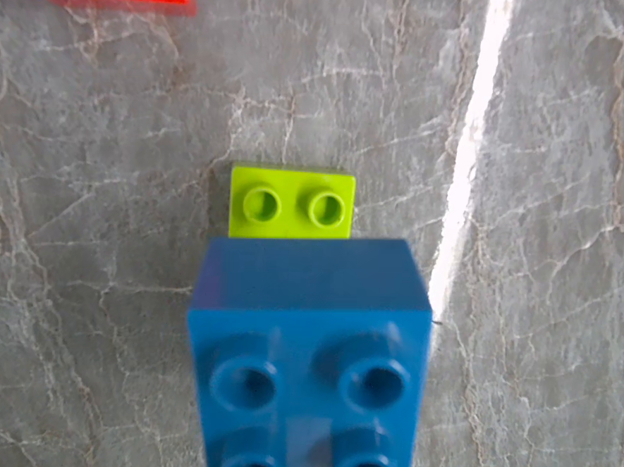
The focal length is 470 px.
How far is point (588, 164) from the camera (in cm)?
13.6
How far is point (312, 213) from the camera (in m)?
0.116
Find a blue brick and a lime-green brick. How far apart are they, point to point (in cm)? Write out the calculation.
Blue brick: at (310, 315), depth ~ 6.2 cm
Lime-green brick: at (286, 203), depth ~ 11.7 cm
Gap in the image plane ~ 1.8 cm
Depth gap = 11.7 - 6.2 = 5.5 cm
Distance = sqrt(gap in the image plane**2 + depth gap**2) = sqrt(1.8**2 + 5.5**2) = 5.8 cm
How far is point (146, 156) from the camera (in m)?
0.117
